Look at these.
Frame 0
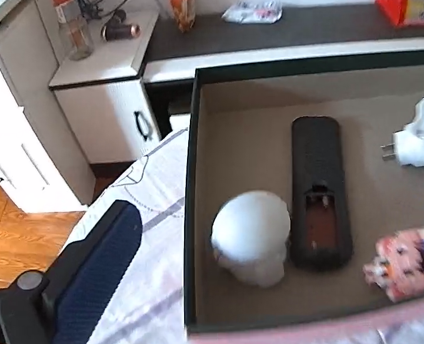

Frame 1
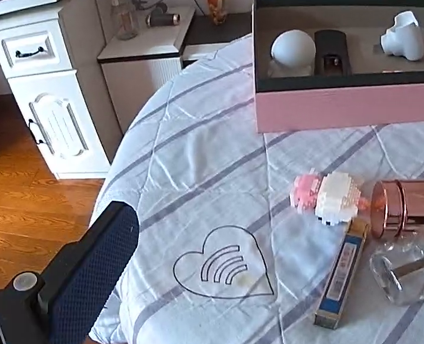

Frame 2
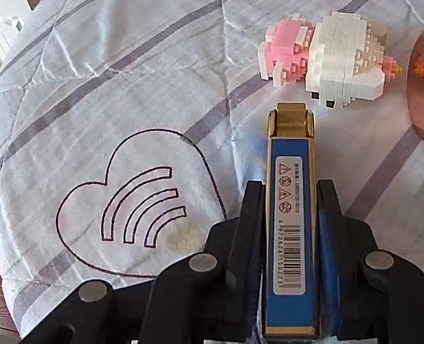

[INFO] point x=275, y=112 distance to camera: 12.6 cm
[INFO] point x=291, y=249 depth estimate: 9.4 cm
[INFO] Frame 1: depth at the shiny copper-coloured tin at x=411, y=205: 21.4 cm
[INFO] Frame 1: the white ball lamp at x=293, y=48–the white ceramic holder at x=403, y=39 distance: 16.2 cm
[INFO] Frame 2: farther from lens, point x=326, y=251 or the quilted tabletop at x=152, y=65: the quilted tabletop at x=152, y=65
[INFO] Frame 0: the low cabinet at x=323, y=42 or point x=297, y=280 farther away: the low cabinet at x=323, y=42
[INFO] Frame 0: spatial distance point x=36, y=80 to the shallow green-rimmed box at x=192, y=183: 88.4 cm
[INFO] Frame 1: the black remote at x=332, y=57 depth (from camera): 40.0 cm
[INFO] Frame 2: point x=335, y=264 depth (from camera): 7.8 cm
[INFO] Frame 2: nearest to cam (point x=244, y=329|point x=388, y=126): point x=244, y=329
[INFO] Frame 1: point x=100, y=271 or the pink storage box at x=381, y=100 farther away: the pink storage box at x=381, y=100
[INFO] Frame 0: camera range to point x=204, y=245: 25.2 cm
